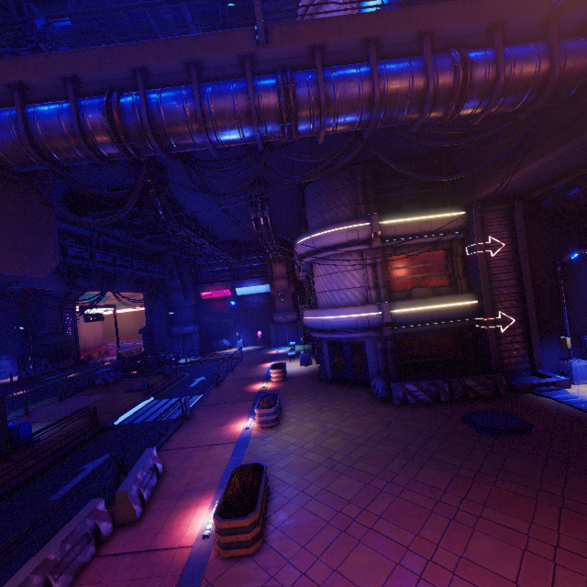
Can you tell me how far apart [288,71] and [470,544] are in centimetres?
1229

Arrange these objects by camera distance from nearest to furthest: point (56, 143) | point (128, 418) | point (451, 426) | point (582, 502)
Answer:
point (582, 502), point (56, 143), point (451, 426), point (128, 418)

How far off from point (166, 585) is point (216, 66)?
1272 centimetres

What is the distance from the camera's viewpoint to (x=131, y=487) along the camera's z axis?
26.6 ft

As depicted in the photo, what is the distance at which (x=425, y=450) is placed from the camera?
31.6 ft

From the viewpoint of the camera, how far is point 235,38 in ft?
26.3

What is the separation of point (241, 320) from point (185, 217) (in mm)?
24072

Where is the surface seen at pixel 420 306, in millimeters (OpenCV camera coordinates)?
(6604, 691, 15258)

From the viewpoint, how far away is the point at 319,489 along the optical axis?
8320mm

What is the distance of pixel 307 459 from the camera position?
9.91 metres

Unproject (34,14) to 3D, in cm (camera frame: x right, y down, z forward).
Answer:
(-4329, -4666, 4903)

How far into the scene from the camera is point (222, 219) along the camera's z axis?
24.2 meters

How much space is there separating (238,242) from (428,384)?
2448cm

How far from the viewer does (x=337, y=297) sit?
17.0 metres

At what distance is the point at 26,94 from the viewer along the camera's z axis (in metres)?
8.66

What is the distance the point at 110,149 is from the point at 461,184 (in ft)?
51.0

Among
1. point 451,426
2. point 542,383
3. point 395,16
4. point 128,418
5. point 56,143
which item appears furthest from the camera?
point 128,418

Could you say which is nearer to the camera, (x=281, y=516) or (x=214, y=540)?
(x=214, y=540)

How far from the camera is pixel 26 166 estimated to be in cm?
917

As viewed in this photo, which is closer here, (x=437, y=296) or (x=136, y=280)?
(x=437, y=296)

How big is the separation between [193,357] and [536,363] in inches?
1256

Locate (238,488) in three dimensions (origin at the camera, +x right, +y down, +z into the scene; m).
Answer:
(-1.38, 4.86, 7.32)

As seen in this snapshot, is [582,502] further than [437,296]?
No
